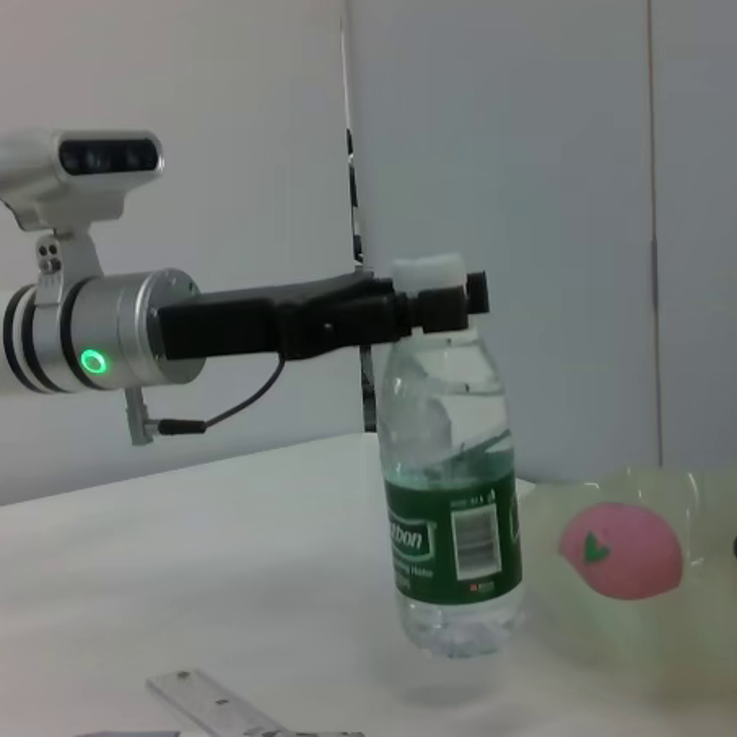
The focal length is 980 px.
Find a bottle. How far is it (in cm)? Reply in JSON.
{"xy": [444, 440], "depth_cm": 43.9}
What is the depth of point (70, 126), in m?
0.87
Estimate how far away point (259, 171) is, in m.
0.96
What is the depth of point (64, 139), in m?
0.48
